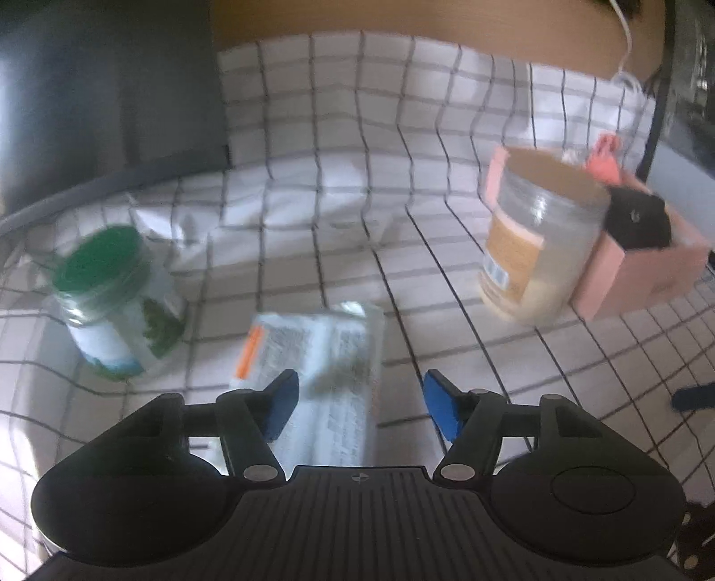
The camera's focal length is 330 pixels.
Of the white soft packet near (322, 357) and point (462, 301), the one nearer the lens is the white soft packet near (322, 357).
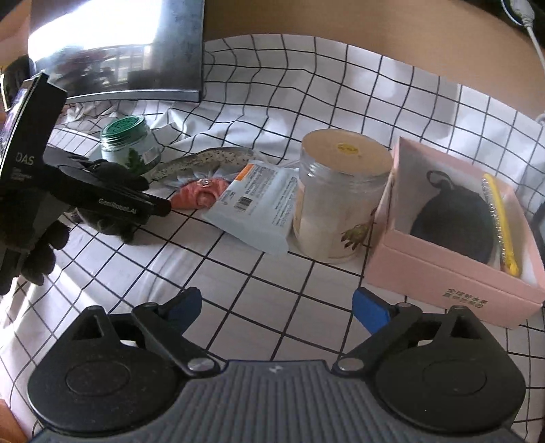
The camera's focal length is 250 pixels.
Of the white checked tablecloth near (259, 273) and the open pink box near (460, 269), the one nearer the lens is the open pink box.
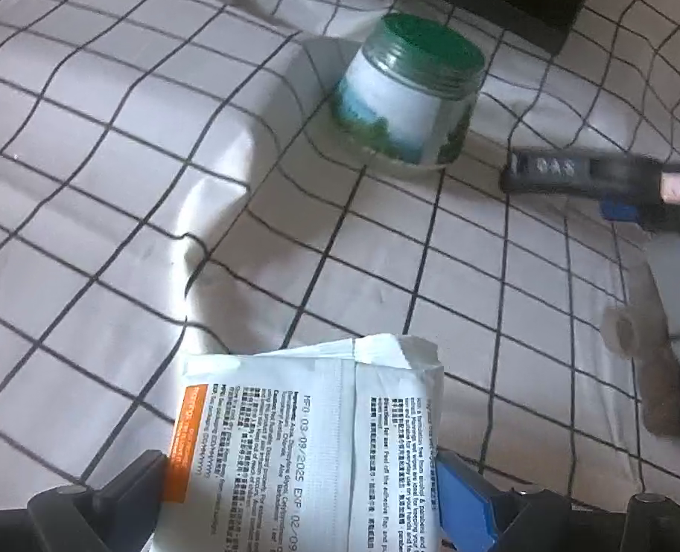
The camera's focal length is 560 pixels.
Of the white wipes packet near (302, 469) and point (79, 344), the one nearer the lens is the white wipes packet near (302, 469).
